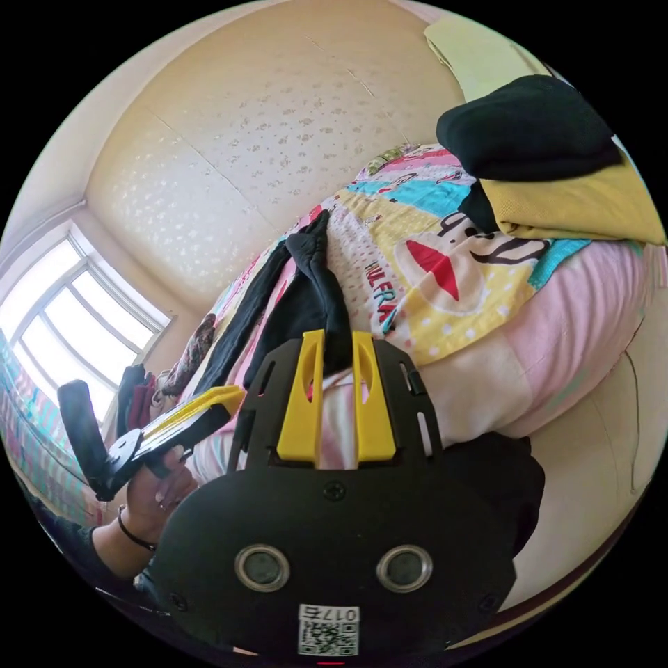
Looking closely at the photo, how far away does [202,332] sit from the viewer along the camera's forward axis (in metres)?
0.698

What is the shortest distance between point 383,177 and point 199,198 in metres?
1.554

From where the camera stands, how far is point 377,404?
0.075 m

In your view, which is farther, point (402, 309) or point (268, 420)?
point (402, 309)

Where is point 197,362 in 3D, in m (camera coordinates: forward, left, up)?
(0.651, 0.525, -0.086)

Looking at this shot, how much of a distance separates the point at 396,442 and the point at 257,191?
1.861m

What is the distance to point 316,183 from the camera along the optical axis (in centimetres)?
126.6

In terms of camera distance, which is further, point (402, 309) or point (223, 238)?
point (223, 238)

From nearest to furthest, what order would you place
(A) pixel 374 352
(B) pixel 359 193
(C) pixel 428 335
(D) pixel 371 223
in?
(A) pixel 374 352
(C) pixel 428 335
(D) pixel 371 223
(B) pixel 359 193

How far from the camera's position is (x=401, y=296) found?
0.185m

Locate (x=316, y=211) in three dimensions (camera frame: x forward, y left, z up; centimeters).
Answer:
(122.1, 10.9, 92.1)

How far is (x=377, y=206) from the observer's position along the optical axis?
0.478 metres

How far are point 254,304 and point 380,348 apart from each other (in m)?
0.544

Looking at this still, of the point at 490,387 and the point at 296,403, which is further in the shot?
the point at 490,387

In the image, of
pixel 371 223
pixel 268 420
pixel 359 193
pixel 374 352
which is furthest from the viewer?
pixel 359 193

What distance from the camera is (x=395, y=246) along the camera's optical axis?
0.256 meters

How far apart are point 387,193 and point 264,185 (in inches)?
51.80

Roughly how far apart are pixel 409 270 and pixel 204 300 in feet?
7.618

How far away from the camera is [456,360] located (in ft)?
0.397

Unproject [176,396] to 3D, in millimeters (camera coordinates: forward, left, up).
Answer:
(645, 655, -236)

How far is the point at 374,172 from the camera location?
981 mm

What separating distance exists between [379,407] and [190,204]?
7.026 feet

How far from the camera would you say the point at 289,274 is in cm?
58.3
